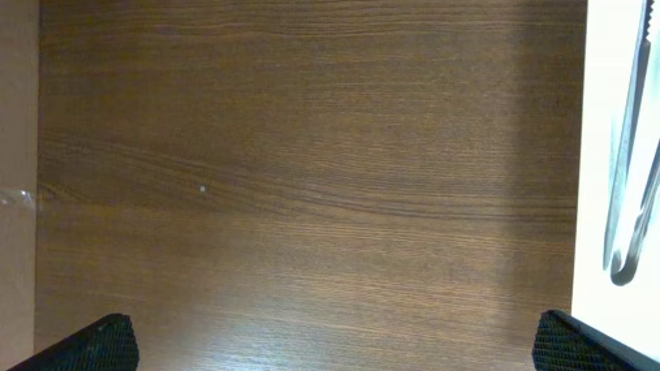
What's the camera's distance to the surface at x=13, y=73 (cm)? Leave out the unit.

45.7

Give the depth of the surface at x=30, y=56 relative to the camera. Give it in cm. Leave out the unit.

47.3

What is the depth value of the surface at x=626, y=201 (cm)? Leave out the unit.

33.2

